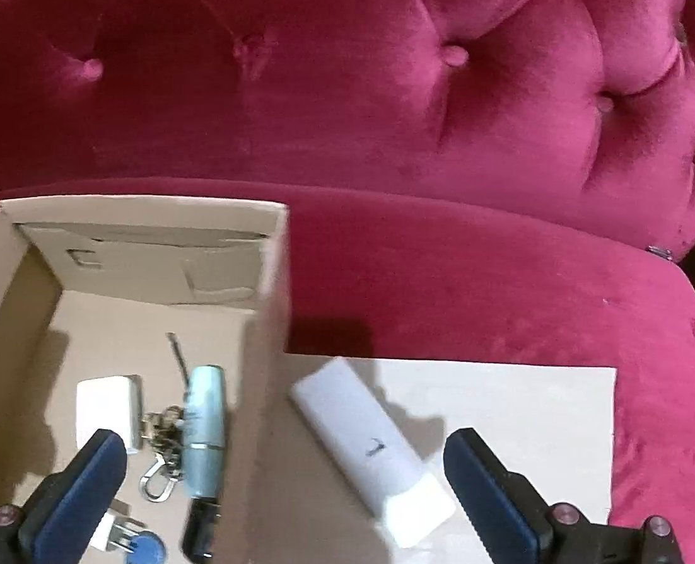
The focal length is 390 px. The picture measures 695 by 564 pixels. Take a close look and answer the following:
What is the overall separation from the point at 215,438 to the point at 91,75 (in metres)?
0.383

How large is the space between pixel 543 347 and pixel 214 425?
10.62 inches

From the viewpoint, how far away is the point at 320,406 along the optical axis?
24.7cm

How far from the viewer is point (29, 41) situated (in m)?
0.255

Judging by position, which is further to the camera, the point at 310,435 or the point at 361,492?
the point at 310,435

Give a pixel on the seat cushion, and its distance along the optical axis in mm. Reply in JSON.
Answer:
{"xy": [483, 273], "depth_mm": 341}

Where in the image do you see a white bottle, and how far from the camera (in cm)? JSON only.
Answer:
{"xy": [361, 440], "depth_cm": 23.4}

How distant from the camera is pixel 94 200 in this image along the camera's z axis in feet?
0.643

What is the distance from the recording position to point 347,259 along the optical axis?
13.17 inches

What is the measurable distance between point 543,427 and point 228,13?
1.393 feet

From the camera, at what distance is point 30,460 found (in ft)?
0.649

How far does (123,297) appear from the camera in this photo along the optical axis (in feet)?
0.939

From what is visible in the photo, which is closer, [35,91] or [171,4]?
[171,4]

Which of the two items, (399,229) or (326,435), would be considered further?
(399,229)

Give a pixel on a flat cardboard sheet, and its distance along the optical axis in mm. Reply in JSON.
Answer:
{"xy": [533, 393], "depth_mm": 270}

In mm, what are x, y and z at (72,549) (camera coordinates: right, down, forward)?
(-59, 59, 54)

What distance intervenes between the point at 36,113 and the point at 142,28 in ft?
0.595

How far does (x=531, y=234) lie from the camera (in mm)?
382

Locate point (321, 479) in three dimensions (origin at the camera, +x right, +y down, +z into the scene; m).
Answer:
(-0.014, 0.130, 0.232)

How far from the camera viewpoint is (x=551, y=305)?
0.329m
